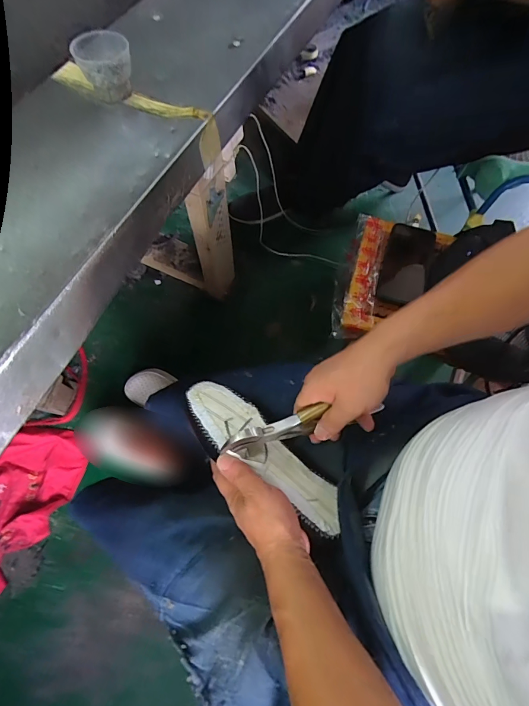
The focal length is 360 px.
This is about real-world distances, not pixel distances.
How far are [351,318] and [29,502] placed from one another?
893mm

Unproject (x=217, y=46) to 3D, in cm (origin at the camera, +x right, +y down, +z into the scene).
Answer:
(-6.7, -43.6, 51.6)

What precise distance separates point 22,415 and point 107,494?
227mm

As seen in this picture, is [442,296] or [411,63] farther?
[411,63]

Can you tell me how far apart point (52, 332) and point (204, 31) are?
0.48 m

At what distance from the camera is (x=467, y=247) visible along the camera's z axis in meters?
0.60

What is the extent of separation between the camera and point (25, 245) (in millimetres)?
376

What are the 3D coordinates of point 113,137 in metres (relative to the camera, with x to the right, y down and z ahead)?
(-0.179, -0.256, 0.430)

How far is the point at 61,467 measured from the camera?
2.983ft

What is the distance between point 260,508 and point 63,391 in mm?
755

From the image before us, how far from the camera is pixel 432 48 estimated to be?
0.71m

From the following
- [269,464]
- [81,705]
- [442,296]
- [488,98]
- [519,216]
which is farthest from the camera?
[519,216]

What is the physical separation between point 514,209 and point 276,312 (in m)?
0.81

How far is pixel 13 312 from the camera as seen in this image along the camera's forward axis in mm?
347

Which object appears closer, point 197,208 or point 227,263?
point 197,208

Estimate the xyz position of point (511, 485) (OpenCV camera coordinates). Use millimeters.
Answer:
(162, 87, 237)

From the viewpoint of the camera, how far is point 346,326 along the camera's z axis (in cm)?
60.8

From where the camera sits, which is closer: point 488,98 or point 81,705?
point 488,98

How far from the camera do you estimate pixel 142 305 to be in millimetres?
1083

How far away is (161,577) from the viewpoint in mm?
426

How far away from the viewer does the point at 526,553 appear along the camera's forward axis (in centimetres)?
20.8

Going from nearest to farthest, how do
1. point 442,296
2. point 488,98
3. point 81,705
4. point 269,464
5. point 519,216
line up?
point 442,296 < point 269,464 < point 488,98 < point 81,705 < point 519,216

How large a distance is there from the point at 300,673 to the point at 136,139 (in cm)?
55.1
